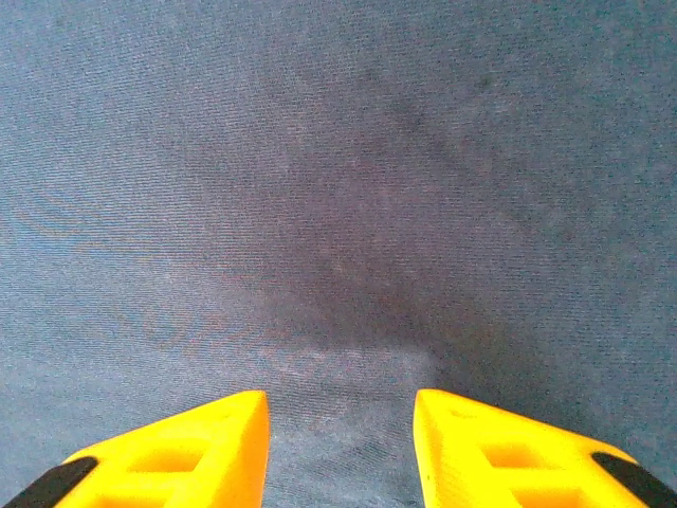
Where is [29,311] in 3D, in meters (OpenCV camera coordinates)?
(-0.102, 0.019, 0.137)

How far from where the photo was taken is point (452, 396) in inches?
3.31

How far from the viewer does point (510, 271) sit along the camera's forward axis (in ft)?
0.287

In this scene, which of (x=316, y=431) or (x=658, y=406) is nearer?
(x=658, y=406)

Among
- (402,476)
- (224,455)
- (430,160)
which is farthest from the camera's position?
(402,476)

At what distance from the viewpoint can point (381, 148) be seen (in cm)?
8.8

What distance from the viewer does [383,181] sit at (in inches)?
3.55

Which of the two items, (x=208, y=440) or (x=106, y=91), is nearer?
(x=208, y=440)

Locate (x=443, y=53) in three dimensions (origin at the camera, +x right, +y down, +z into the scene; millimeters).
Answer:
(21, -39, 80)

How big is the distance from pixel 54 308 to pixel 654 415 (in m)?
0.165

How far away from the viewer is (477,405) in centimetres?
8.0

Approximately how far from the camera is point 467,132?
0.270 feet

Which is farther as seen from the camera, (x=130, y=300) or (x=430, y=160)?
(x=130, y=300)

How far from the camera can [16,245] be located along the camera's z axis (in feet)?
0.427

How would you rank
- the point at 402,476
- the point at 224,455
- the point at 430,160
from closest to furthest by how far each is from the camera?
1. the point at 224,455
2. the point at 430,160
3. the point at 402,476

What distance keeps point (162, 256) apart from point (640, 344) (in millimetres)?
115

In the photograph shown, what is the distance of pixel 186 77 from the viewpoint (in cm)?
9.7

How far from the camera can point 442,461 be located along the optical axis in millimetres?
71

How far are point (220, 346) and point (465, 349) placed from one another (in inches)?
2.60

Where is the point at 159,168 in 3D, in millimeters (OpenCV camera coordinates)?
(-45, -22, 106)

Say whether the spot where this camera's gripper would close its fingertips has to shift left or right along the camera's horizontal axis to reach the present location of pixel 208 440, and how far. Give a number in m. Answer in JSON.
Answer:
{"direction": "left", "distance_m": 0.022}

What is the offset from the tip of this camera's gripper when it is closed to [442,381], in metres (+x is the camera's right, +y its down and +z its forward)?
(0.025, -0.005, 0.007)

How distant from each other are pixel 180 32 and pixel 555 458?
0.111 m

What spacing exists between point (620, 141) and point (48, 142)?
0.453 feet

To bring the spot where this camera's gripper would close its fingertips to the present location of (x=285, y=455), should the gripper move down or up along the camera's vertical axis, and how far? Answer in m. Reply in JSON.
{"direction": "down", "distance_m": 0.024}

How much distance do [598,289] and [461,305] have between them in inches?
1.06

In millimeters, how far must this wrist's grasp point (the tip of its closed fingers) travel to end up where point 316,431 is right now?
27
